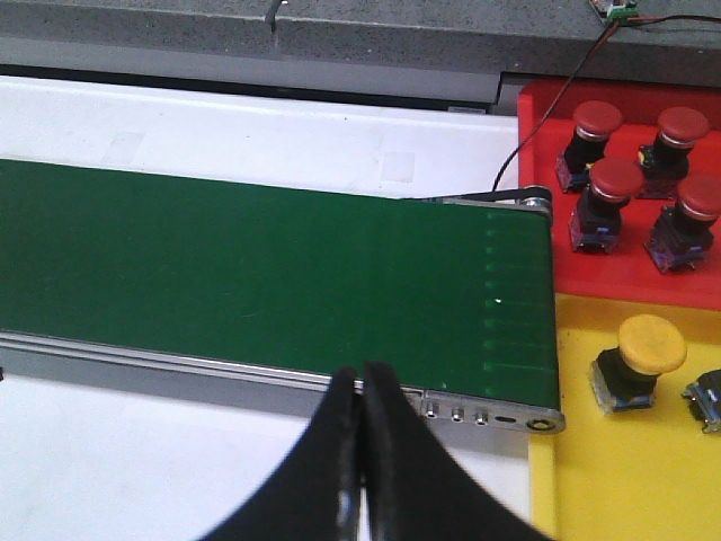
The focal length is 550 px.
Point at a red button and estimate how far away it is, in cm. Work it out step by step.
Pixel: (597, 117)
Edge pixels: (576, 109), (620, 126)
Span in the image = sqrt((620 - 576)^2 + (126 - 109)^2) = 47 px
Actual span: about 3.6 cm
Depth = focal length * actual span / span in the image = 550 * 3.6 / 47 = 42.1 cm
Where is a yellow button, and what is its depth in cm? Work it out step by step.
Pixel: (651, 344)
Edge pixels: (652, 316), (652, 374)
Span in the image = 374 - 316 = 58 px
Actual span: about 3.6 cm
Depth = focal length * actual span / span in the image = 550 * 3.6 / 58 = 34.1 cm
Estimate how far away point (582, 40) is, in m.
0.48
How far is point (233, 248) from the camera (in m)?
0.39
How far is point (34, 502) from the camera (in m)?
0.36
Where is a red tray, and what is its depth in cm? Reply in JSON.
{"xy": [626, 275], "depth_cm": 44.5}
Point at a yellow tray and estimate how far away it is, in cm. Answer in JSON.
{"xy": [634, 476], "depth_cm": 35.4}
